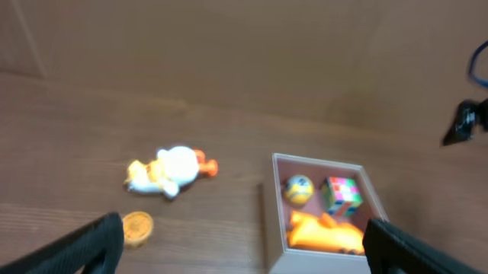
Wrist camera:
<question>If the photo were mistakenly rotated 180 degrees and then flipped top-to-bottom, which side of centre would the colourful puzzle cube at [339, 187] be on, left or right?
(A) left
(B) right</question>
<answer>(A)</answer>
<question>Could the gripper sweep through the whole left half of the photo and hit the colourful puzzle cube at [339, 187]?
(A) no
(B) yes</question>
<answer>(A)</answer>
